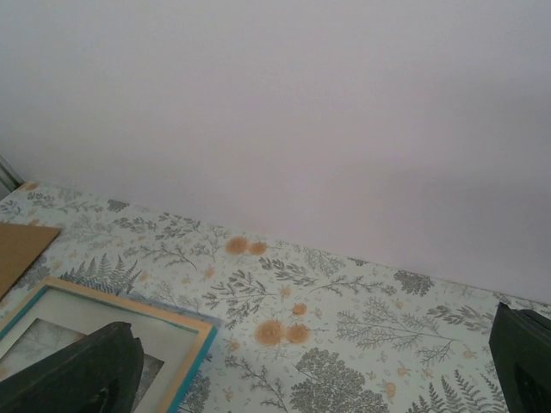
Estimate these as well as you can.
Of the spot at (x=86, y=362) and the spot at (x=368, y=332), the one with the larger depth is the spot at (x=368, y=332).
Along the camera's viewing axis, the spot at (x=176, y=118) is 53.9 centimeters out.
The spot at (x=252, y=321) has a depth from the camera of 54.6 centimeters.
